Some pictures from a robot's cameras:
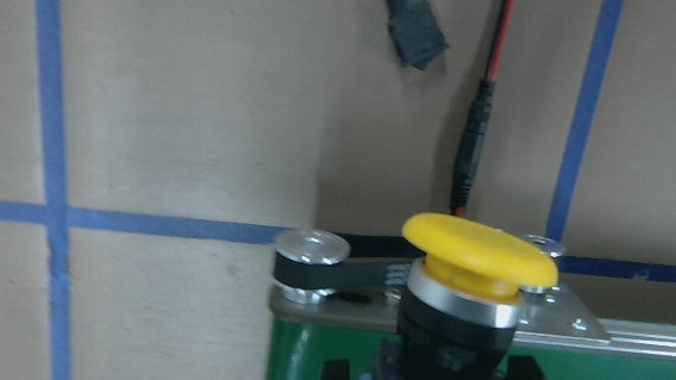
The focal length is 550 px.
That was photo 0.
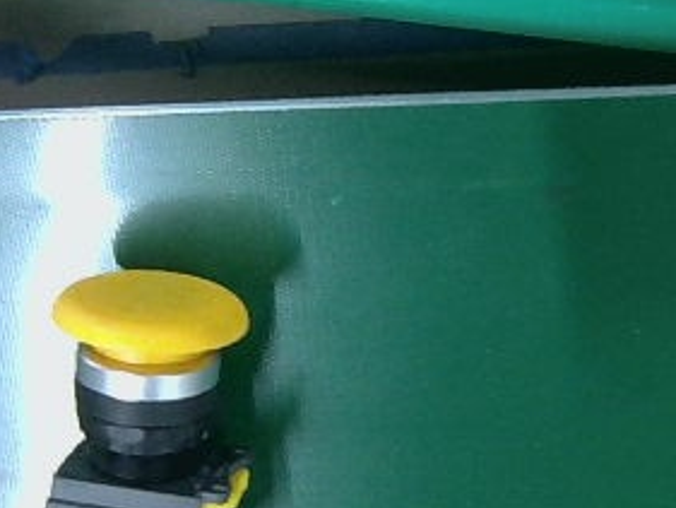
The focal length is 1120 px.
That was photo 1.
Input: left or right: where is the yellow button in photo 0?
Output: Right
